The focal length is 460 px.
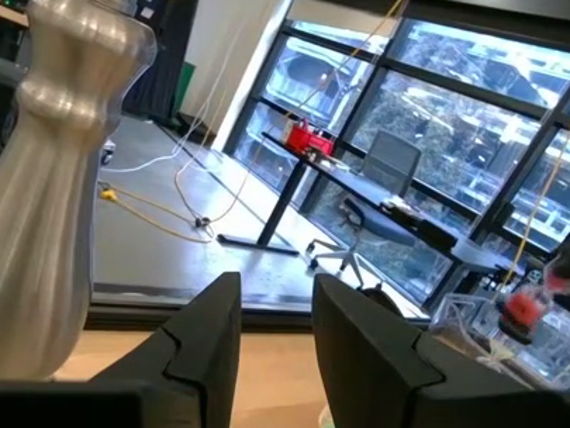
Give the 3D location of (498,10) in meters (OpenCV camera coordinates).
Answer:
(1.581, -1.519, 3.577)

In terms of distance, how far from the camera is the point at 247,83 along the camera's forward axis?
5.201 m

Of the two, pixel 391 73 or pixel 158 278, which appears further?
pixel 391 73

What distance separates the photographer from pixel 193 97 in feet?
17.620

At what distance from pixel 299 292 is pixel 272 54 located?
316.0 cm

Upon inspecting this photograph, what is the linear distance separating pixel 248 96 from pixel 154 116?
1.115 metres

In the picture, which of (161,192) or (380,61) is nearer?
(161,192)

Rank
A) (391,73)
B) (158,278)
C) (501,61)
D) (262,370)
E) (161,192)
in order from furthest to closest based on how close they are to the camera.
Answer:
(391,73) > (501,61) > (161,192) > (158,278) > (262,370)

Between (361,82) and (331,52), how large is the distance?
51.1cm

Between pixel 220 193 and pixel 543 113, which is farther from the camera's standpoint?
pixel 220 193

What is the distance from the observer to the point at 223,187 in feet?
13.881

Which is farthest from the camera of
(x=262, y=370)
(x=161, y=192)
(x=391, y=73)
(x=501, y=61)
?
(x=391, y=73)

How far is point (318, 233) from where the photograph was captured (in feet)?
13.562

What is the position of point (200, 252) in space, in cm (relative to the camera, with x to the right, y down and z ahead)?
(-52.4, 23.8, 276.2)

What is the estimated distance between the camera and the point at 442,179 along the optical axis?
148.48 inches

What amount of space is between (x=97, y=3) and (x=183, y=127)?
545.0 cm

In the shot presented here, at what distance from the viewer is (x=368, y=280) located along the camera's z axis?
366.7cm

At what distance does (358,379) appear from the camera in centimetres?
7.8

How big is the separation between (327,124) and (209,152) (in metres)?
1.389

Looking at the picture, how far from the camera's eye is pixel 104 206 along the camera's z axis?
2.700m

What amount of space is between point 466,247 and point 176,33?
3943 millimetres

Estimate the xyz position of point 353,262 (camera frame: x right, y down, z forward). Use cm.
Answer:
(52.4, 37.9, 364.3)

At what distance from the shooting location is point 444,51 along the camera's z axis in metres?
3.889
